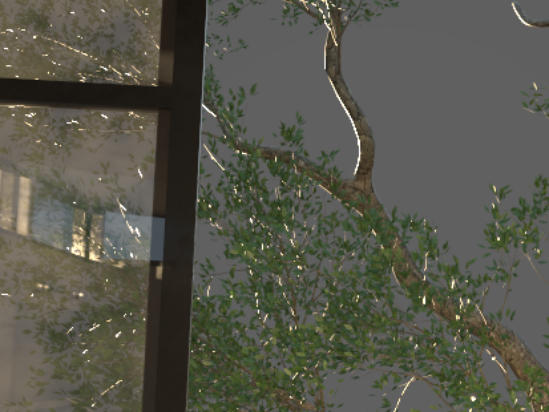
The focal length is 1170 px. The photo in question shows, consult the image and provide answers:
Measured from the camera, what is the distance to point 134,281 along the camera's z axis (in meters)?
3.56

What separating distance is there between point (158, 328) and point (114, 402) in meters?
0.24

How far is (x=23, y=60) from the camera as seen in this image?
366cm

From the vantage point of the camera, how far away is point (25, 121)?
364 centimetres

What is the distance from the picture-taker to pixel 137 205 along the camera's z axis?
3584 millimetres

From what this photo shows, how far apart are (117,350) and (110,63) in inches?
33.2

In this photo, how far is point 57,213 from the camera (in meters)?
3.60

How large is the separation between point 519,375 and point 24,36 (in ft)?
31.6

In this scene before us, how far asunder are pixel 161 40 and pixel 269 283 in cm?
665

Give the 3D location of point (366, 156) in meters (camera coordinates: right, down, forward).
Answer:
(0.89, -0.48, 11.46)

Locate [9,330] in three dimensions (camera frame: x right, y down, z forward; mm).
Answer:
(-742, 360, 3566)

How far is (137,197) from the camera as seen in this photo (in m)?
3.59

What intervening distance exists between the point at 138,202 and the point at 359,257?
6.26m

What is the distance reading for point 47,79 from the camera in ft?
12.0

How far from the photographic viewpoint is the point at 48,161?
3620mm

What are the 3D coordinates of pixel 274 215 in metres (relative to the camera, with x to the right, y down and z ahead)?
(0.01, 0.08, 9.61)

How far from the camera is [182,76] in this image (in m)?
3.62

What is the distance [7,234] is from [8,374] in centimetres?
40
